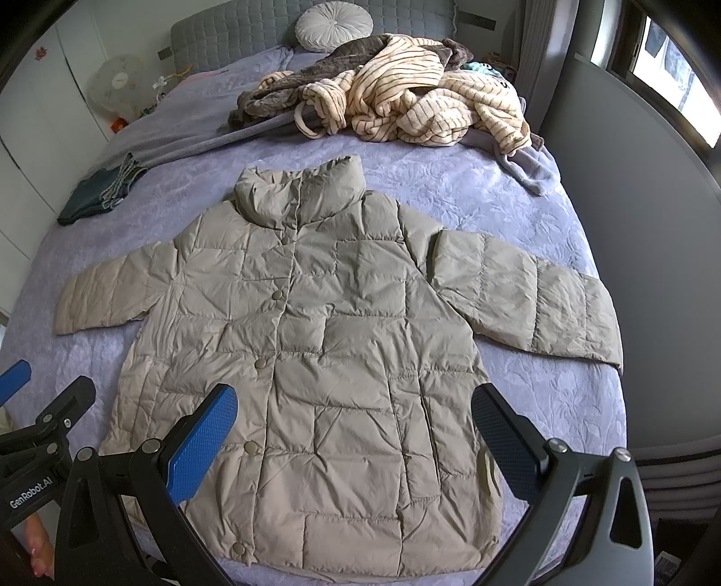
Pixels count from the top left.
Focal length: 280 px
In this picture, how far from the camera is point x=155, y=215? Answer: 19.1 inches
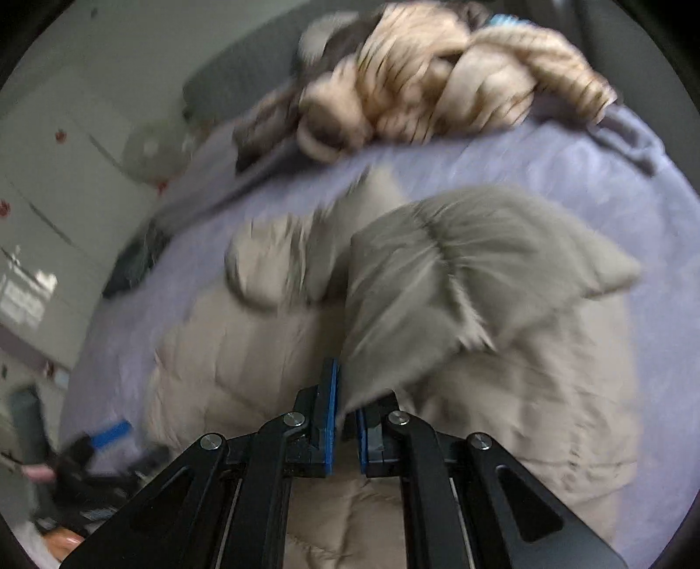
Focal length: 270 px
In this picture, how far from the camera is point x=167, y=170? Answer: 61.6 inches
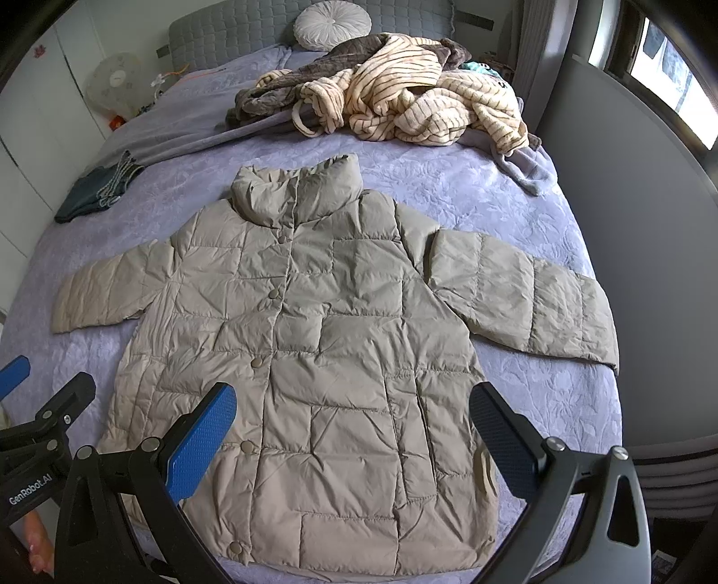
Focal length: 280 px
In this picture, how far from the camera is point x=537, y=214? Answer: 17.1 inches
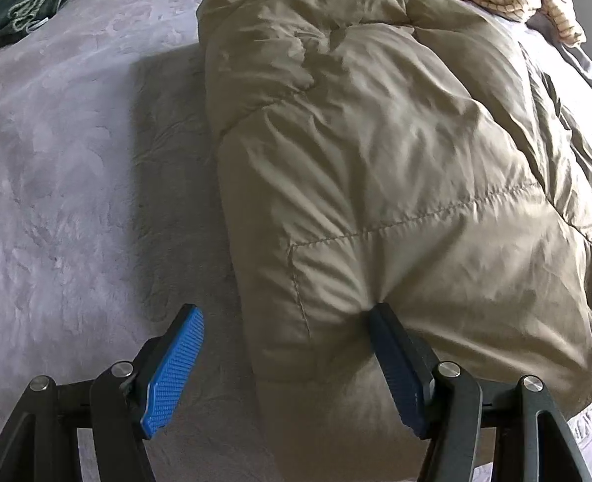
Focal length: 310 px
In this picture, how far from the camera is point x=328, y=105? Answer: 4.6 inches
